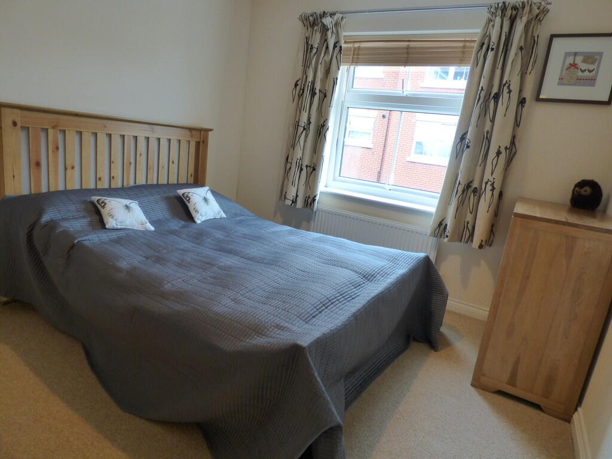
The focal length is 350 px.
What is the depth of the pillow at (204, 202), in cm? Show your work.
Edge pixels: (177, 190), (225, 217)
Real span ≈ 41.9 cm
Span in the image = √((225 - 177)² + (217 - 190)²) = 55 px
Distance = focal length × real span / span in the image = 350 × 41.9 / 55 = 266.6 cm
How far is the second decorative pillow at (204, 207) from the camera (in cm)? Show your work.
Edge pixels: (177, 190), (225, 217)
Real span ≈ 41.9 cm
Span in the image = √((225 - 177)² + (217 - 190)²) = 55 px
Distance = focal length × real span / span in the image = 350 × 41.9 / 55 = 266.6 cm
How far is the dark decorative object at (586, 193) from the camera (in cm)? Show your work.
Edge pixels: (570, 195), (602, 195)
Real span ≈ 18.0 cm
Span in the image = 602 - 570 = 32 px
Distance = focal length × real span / span in the image = 350 × 18.0 / 32 = 196.9 cm
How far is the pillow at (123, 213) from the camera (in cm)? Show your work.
Edge pixels: (91, 197), (154, 230)
Real span ≈ 43.7 cm
Span in the image = √((154 - 91)² + (230 - 197)²) = 71 px
Distance = focal length × real span / span in the image = 350 × 43.7 / 71 = 215.4 cm
